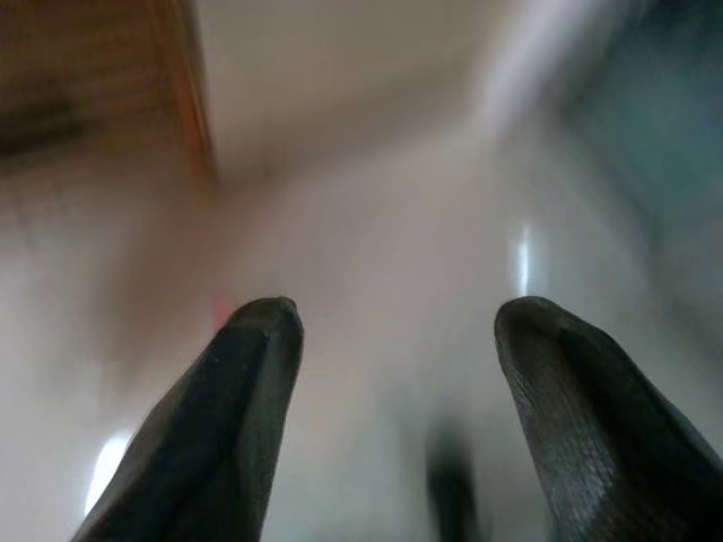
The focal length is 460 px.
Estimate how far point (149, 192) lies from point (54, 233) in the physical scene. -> ~0.188 m
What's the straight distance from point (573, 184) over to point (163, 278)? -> ~0.791 m
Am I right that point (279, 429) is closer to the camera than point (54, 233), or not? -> yes
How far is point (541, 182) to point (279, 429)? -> ~0.901 m
